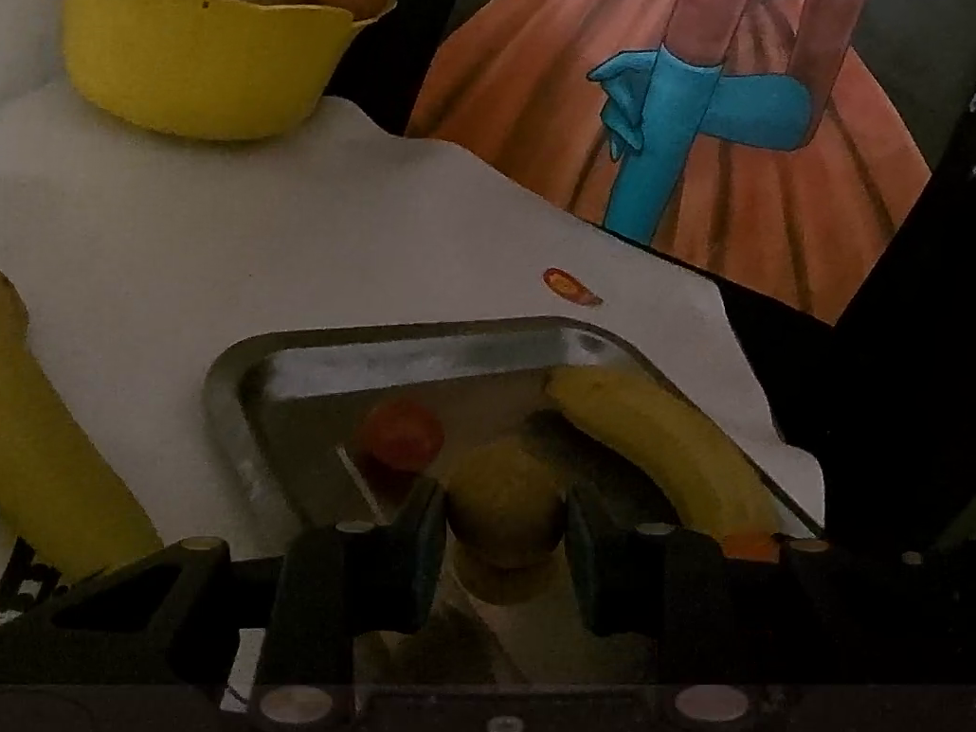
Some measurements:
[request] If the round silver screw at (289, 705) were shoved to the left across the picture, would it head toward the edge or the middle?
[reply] the edge
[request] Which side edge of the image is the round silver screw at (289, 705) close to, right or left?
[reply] left
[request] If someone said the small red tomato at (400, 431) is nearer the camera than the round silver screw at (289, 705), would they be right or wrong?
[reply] wrong
